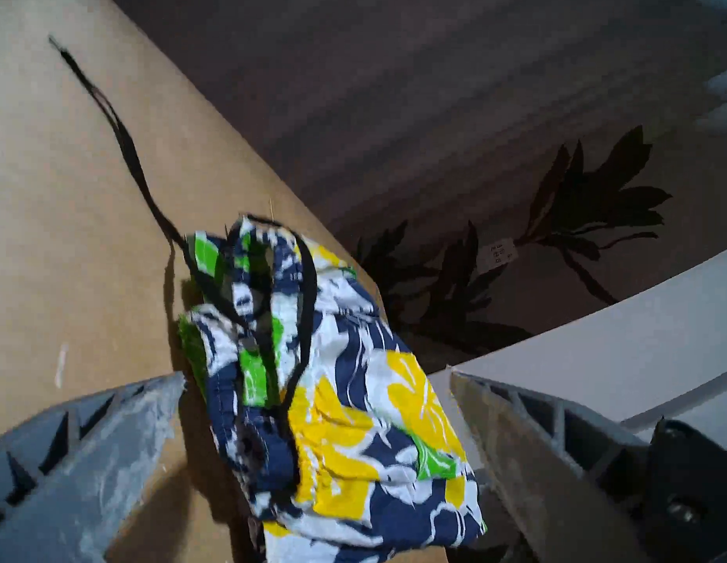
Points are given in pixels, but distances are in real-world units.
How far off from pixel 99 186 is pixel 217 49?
0.734 metres

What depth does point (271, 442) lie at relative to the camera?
18.5cm

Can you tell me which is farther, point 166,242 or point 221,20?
point 221,20

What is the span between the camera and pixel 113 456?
0.070m

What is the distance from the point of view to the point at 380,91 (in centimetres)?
93.8

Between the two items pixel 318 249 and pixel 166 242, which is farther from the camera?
pixel 318 249

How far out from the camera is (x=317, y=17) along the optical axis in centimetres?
75.8

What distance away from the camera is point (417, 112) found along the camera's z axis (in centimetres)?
101.6

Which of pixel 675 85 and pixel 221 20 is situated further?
pixel 675 85

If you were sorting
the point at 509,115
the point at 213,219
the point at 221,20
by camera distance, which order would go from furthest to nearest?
the point at 509,115, the point at 221,20, the point at 213,219

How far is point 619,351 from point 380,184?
2.560 feet

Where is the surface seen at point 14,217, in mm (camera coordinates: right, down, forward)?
(-160, -29, 145)

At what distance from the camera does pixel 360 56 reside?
852 mm

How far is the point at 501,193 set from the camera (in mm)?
1363

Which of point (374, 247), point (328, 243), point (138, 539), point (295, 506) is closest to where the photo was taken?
point (138, 539)

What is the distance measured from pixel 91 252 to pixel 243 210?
18.6 cm

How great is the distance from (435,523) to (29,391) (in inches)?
10.29

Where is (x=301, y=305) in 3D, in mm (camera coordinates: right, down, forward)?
(-35, 14, 217)

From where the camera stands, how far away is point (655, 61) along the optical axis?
102.7 cm

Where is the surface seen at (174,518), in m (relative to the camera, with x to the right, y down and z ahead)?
(-0.090, 0.116, 0.166)

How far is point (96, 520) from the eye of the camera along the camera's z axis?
0.063 m

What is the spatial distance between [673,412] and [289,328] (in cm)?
80.1

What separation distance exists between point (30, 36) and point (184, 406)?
249mm
